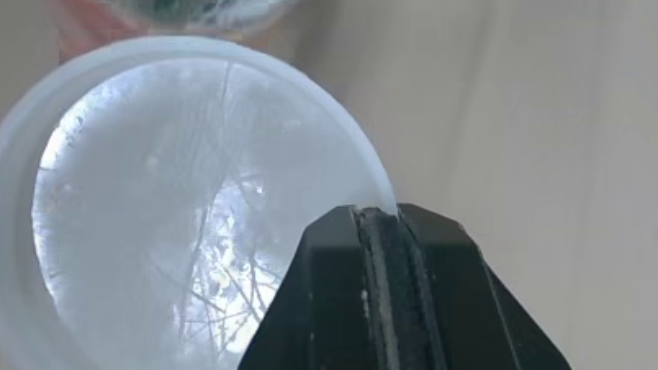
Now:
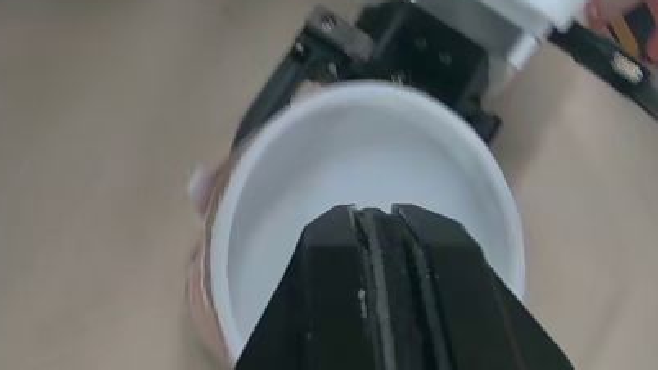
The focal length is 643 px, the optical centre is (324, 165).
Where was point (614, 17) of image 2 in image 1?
out of view
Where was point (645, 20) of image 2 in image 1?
out of view
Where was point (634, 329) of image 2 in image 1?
[503, 42]
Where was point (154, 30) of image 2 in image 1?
out of view
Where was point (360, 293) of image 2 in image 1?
on the gripper
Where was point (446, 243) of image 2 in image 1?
on the gripper
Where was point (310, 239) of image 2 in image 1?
on the gripper
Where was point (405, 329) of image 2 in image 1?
on the gripper
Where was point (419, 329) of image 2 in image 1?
on the gripper
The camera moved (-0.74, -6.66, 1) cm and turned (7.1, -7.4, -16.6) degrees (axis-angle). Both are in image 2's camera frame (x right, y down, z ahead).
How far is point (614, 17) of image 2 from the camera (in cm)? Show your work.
Match in image 1: out of view, so can't triangulate
Depth by eye ≈ 29.8 cm
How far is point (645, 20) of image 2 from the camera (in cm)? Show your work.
Match in image 1: out of view, so can't triangulate
Depth by eye ≈ 28.2 cm
